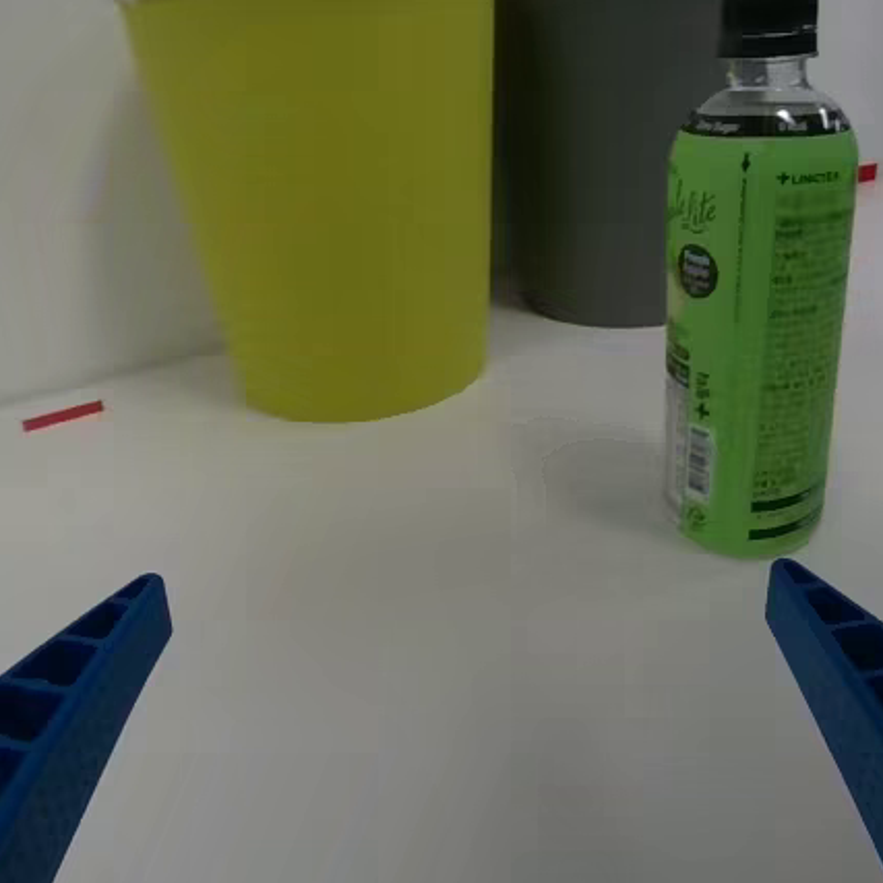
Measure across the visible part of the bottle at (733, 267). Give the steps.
Actual size ≈ 6.1 cm
Endpoints: (667, 264), (846, 273)
Size in pixels = √((846 − 667)² + (273 − 264)²) = 179 px
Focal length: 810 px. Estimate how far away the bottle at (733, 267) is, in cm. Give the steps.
Depth = focal length × actual size / size in pixels = 810 × 6.1 / 179 = 27.6 cm
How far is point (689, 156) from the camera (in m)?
0.274
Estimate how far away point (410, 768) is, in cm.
24.6
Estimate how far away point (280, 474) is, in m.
0.409
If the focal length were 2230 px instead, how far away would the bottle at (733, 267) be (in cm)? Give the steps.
Depth = focal length × actual size / size in pixels = 2230 × 6.1 / 179 = 76.0 cm
